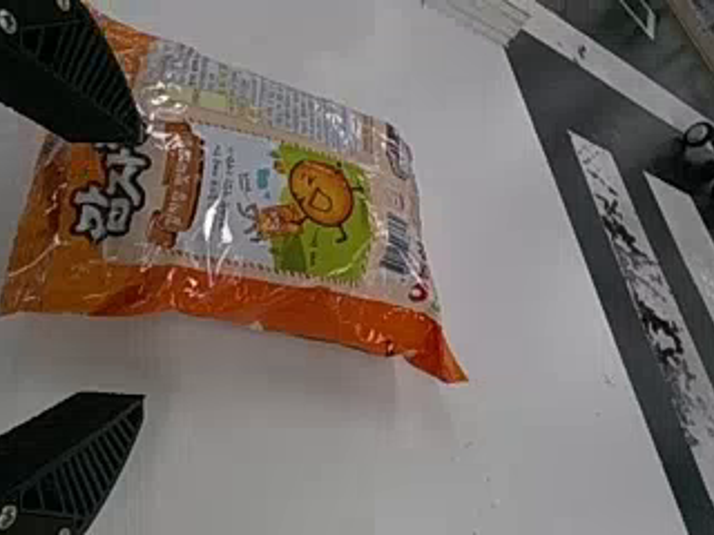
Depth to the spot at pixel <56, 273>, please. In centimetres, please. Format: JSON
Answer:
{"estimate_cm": 17.4}
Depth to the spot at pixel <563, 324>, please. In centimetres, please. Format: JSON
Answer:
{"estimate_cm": 42.7}
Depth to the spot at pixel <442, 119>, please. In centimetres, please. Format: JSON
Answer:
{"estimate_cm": 47.6}
